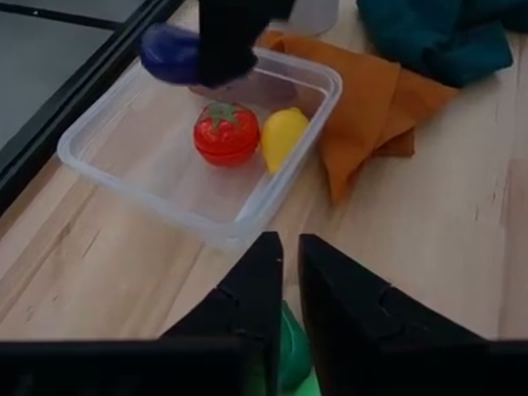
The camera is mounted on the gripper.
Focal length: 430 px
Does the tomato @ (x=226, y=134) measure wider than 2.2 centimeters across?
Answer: yep
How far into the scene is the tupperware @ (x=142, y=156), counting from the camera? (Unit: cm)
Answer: 39.3 centimeters
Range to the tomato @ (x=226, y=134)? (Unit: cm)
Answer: 33.4 centimeters
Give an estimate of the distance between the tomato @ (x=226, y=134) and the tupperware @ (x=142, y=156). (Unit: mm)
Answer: 100 millimeters
